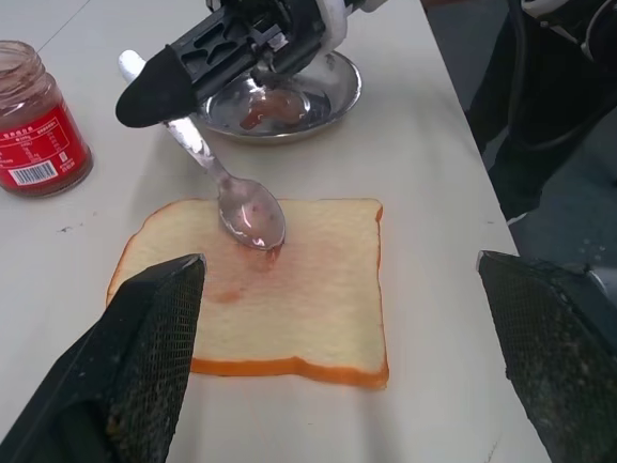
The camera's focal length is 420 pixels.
Query: Give the depth of the point at (x=253, y=259) relative to the camera. (Unit: mm)
Result: ~220 mm.
Query: Which is closer to where the photo was taken from, the point at (x=153, y=377) or the point at (x=400, y=291)?
Result: The point at (x=153, y=377).
Query: how far the point at (x=502, y=265) from the point at (x=183, y=79)
(Unit: mm)
Result: ~162 mm.
